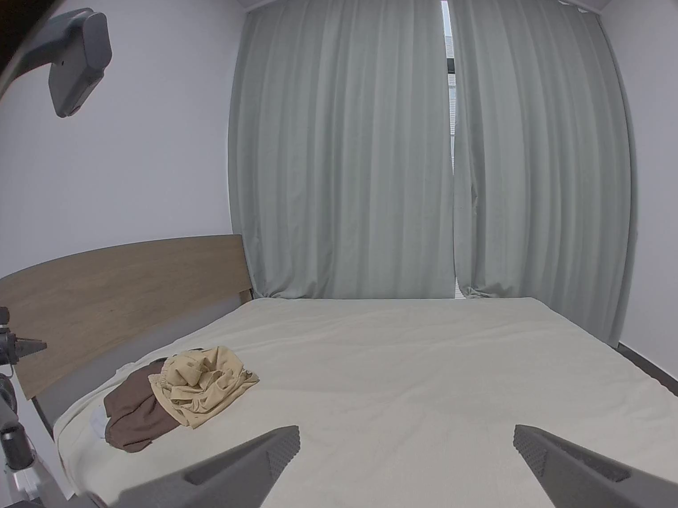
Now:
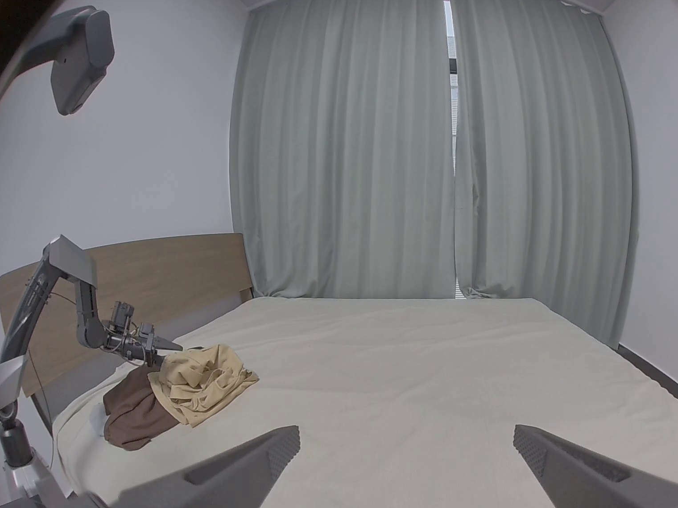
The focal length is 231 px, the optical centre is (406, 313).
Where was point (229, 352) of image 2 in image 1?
[229, 353]
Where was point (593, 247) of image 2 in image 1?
[592, 246]
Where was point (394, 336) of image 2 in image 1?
[394, 336]
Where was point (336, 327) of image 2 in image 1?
[336, 328]
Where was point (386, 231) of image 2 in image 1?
[386, 232]
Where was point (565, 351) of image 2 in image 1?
[565, 350]
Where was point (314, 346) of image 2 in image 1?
[314, 346]
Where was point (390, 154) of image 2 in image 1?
[388, 154]
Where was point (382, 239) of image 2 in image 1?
[381, 239]
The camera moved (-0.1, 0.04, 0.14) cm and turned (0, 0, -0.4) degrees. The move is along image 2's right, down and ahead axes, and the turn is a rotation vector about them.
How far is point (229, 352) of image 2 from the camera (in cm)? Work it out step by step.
Match in image 1: (229, 353)
Lens distortion: too large to triangulate
Estimated depth ≈ 59.9 cm
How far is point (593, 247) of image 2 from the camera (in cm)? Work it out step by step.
Match in image 1: (592, 246)
Lens distortion: too large to triangulate
Estimated depth ≈ 123.3 cm
